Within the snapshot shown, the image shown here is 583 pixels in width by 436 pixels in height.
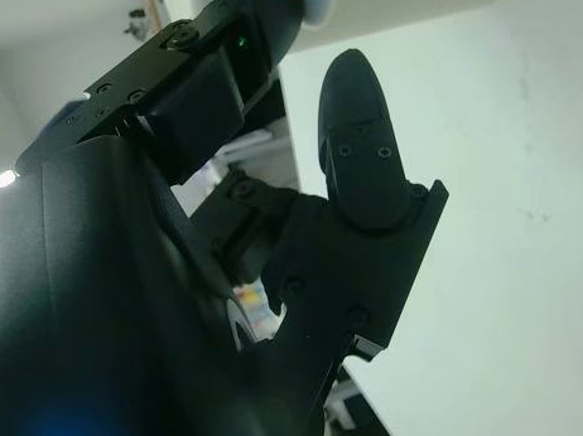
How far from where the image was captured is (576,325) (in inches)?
8.91

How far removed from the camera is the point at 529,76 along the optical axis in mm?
208

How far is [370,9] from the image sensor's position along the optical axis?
6.41 inches

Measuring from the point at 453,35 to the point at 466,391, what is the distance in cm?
29.9

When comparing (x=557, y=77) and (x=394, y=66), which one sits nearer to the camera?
(x=557, y=77)

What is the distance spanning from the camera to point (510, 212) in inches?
9.66

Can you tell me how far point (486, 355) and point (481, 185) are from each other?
0.476ft

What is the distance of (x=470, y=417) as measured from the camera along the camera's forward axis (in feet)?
1.19

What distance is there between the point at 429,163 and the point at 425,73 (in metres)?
0.07

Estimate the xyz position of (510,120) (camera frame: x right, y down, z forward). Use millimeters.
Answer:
(123, -55, 226)

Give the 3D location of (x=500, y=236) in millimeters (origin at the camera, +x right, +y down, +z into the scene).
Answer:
(137, 12, 259)

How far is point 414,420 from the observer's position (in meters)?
0.48

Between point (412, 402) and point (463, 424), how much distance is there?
10.4cm

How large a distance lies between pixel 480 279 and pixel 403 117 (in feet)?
0.45

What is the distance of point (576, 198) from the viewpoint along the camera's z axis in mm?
204

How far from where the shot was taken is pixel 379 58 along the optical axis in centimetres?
32.0

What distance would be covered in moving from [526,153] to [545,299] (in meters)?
0.09

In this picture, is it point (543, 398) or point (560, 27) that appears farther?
point (543, 398)

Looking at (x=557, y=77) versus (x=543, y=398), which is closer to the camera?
(x=557, y=77)

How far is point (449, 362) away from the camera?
0.36 metres

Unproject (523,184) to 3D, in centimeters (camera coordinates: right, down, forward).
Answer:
(13.4, -1.9, 23.2)
